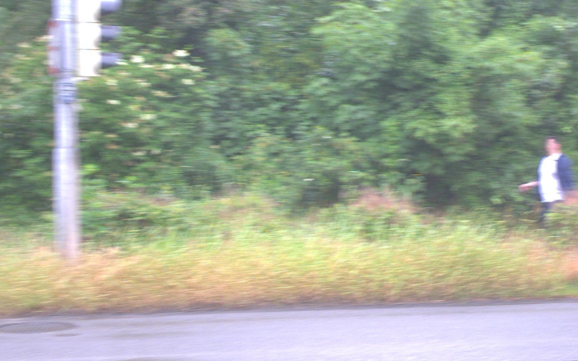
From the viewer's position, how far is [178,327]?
12272 mm

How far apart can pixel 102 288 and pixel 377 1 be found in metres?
11.1

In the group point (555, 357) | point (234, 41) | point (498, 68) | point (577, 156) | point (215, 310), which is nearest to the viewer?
point (555, 357)

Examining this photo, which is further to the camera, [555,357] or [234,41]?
[234,41]

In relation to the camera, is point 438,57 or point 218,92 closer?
point 438,57

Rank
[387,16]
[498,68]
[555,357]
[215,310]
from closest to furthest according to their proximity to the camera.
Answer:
1. [555,357]
2. [215,310]
3. [498,68]
4. [387,16]

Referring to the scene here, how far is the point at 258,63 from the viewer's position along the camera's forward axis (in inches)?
910

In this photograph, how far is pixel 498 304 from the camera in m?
13.4

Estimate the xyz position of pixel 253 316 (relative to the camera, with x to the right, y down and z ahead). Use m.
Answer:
(-0.34, 1.31, 12.38)

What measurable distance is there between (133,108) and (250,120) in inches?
100

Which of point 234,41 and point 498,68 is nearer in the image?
point 498,68

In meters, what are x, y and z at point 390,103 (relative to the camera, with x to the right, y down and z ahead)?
(1.66, -1.26, 20.91)

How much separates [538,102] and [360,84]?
10.7 feet

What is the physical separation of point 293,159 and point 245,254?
356 inches

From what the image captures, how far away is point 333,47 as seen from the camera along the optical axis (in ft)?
77.4

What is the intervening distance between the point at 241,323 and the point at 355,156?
8.00 meters

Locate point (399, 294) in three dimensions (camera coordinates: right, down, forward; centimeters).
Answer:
(115, 118, 1322)

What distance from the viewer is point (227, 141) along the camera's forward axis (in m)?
23.8

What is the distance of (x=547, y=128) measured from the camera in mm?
21424

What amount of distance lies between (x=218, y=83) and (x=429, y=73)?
5255 mm

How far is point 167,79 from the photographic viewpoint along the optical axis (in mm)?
21299

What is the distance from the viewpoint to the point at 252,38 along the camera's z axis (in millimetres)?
24182

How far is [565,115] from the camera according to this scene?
21.2m
